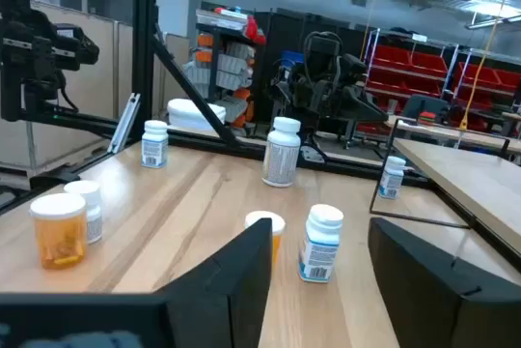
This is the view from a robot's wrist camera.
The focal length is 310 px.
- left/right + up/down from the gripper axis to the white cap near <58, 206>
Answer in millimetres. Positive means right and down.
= [-237, 79]
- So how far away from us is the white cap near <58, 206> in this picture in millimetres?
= 301
